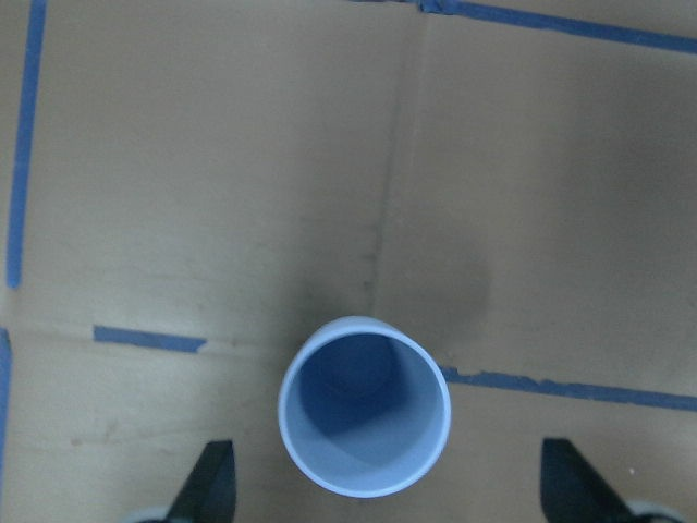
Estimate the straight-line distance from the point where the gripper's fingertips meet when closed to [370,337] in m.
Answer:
0.171

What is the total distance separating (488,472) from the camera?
13.39 inches

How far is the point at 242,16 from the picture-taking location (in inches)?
12.63

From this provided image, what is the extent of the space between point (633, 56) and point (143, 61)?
0.317m

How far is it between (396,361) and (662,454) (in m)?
0.196

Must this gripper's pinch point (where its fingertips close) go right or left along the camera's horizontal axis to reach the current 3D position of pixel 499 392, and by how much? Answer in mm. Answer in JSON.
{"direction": "right", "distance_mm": 86}

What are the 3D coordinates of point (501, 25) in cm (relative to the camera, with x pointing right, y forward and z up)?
(9.6, 32.5, 15.2)

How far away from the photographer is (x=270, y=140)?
1.068ft

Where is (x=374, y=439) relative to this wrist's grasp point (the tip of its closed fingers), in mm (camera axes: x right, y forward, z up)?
(0, 122, -42)

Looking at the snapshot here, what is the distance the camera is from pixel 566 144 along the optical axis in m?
0.330

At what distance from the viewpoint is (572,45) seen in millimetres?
327

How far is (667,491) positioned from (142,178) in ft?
1.349

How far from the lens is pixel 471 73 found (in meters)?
0.327

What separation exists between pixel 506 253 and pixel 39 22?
33.5cm

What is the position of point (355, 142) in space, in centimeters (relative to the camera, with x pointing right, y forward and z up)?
(0.2, 32.7, 7.7)

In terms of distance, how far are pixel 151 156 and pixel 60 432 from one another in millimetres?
191

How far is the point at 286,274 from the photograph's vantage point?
33.0cm

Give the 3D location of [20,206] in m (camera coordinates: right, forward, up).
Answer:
(-0.214, 0.323, 0.035)

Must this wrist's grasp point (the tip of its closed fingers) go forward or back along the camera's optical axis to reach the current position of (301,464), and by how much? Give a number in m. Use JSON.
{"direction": "forward", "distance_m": 0.069}

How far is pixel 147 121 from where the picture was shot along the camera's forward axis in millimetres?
323

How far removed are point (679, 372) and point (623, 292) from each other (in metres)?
0.068

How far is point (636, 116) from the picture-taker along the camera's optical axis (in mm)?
331
